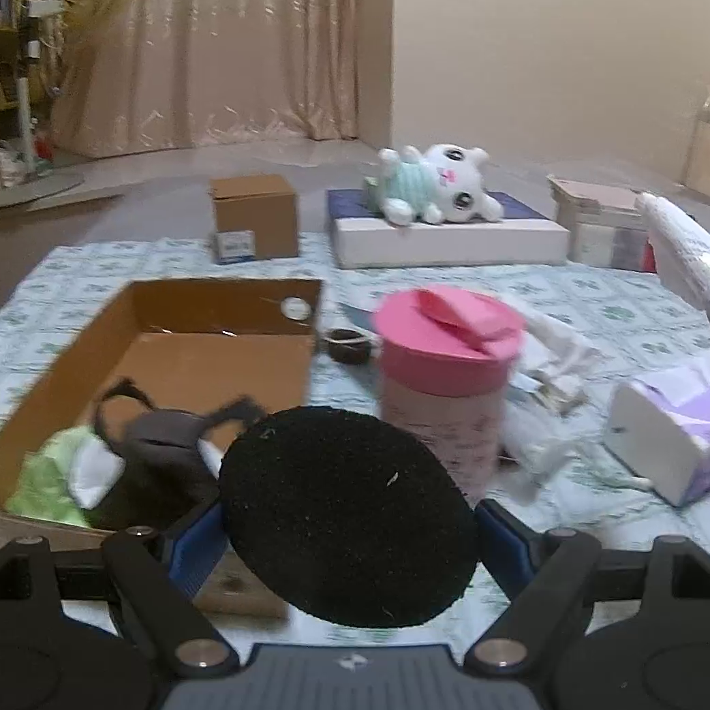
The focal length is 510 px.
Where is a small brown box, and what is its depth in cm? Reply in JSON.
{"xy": [253, 208], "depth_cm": 69.5}
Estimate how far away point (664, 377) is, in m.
0.351
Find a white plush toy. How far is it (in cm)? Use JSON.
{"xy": [435, 187], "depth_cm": 68.0}
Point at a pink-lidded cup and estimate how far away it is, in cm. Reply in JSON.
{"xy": [450, 344], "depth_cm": 27.0}
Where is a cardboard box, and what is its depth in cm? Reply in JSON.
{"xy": [200, 344], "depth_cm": 51.6}
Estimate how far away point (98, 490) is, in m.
0.311
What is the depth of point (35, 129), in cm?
164.0
